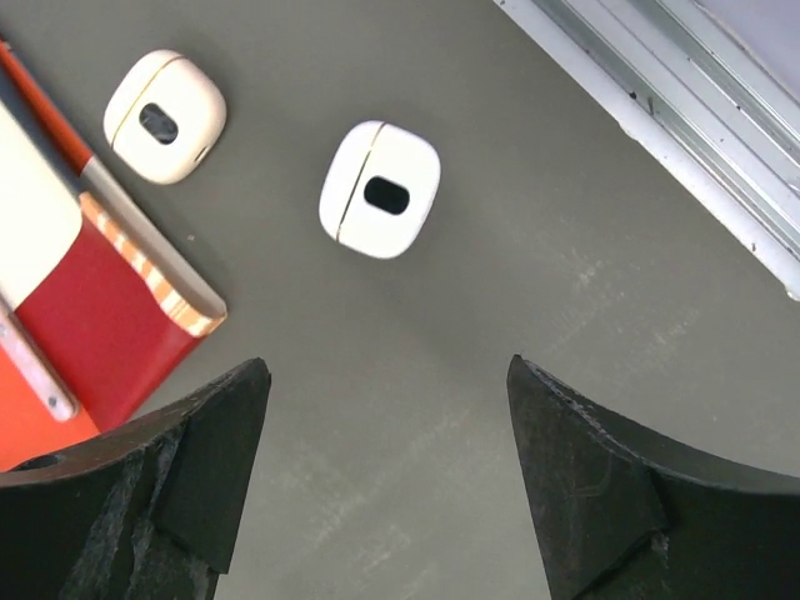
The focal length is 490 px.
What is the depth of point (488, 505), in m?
0.240
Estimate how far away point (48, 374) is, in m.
0.256
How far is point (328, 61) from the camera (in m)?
0.216
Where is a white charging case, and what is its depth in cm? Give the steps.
Pixel: (165, 113)
Edges: (127, 163), (200, 71)
Apparent size = sqrt((200 - 127)**2 + (163 - 71)**2) = 117 px
Physical size ~ 5.2 cm
Depth = focal length * physical size / apparent size = 490 * 5.2 / 117 = 21.8 cm
